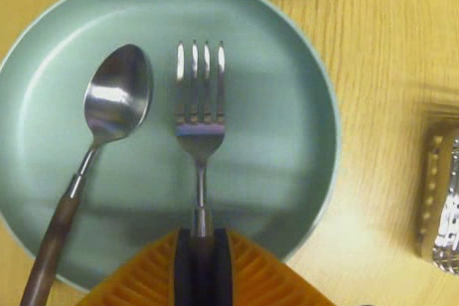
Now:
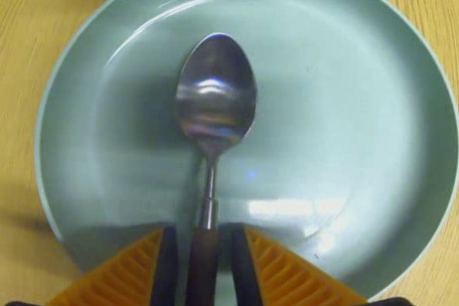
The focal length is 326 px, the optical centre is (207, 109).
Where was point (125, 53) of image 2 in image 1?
[56, 59]
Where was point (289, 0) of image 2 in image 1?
[196, 10]
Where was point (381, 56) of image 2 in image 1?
[279, 61]
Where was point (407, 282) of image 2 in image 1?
hidden
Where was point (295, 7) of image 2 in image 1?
[200, 16]
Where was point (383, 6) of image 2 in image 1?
[280, 13]
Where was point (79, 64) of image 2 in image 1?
[18, 69]
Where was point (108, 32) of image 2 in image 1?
[41, 43]
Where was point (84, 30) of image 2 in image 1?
[21, 43]
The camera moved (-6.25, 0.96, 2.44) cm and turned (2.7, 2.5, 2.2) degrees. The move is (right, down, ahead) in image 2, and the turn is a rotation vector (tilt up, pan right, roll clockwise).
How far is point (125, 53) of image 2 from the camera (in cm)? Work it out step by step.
Match in image 1: (56, 59)
Lens distortion: too large to triangulate
Depth ≈ 15.9 cm
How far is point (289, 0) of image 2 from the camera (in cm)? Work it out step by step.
Match in image 1: (196, 10)
Lens distortion: too large to triangulate
Depth ≈ 16.6 cm
